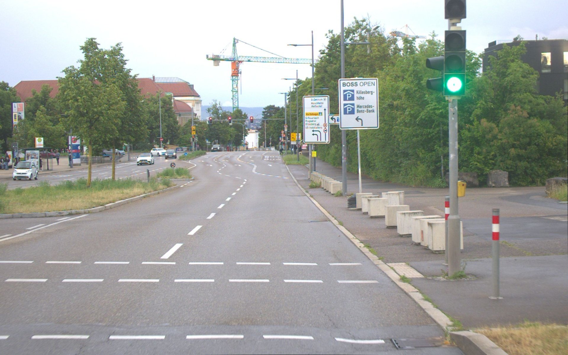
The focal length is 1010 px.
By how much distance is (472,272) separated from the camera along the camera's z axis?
13.1 meters

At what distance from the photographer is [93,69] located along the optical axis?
44.7 m

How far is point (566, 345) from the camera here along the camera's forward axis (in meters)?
7.89

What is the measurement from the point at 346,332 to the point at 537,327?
67.4 inches

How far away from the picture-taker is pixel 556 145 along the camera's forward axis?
148ft

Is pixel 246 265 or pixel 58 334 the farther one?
pixel 246 265

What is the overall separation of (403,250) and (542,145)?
29.2 m

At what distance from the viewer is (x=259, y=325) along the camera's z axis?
951 centimetres

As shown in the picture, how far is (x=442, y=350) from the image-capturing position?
848cm

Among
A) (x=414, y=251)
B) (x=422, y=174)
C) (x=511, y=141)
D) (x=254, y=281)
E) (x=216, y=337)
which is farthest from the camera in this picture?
(x=422, y=174)

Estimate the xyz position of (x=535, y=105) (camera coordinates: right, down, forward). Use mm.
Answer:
(11402, -3068, 45546)

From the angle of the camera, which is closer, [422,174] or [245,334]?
[245,334]

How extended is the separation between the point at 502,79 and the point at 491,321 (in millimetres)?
40045

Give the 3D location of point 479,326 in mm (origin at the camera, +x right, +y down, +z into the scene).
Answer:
(1815, 1397, 9321)

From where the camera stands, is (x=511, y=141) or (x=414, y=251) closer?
(x=414, y=251)

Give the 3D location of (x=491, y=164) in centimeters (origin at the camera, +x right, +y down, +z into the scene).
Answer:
(934, -40, 4517)

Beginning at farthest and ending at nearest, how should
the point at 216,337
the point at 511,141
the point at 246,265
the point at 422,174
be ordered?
the point at 422,174 > the point at 511,141 > the point at 246,265 > the point at 216,337

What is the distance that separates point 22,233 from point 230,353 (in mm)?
13091

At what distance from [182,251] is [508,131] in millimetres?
30418

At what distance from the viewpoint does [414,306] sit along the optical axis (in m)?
11.0

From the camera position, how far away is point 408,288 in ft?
40.3

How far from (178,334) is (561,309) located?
3.99 meters

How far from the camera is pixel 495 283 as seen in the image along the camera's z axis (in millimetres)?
12442
